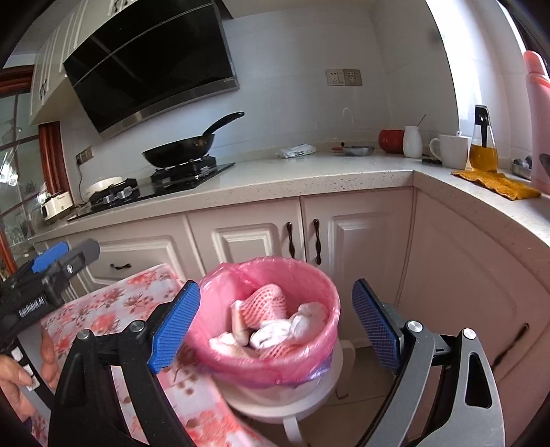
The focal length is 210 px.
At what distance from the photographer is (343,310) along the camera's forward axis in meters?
0.63

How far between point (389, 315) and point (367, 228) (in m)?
0.47

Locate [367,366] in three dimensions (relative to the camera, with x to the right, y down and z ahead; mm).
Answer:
(400, 611, 725)

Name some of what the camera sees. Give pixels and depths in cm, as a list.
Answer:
- white stool [319, 392]: 32.1 cm
- pink-lined bin [330, 299]: 30.3 cm

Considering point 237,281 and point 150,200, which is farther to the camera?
point 150,200

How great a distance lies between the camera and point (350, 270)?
565mm

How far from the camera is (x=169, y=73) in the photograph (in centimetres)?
68.8

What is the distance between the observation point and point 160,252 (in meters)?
0.59

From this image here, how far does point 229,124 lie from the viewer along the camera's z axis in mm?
943

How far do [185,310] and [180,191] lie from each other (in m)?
0.51

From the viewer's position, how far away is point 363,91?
2.692 ft

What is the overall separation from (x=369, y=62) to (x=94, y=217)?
1362mm

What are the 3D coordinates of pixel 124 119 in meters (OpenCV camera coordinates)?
(-0.838, -0.593, 0.833)

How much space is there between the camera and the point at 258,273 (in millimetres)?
414

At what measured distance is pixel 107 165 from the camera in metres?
1.05

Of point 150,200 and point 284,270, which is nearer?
point 284,270

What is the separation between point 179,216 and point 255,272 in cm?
27.0

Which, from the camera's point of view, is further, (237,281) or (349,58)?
(349,58)
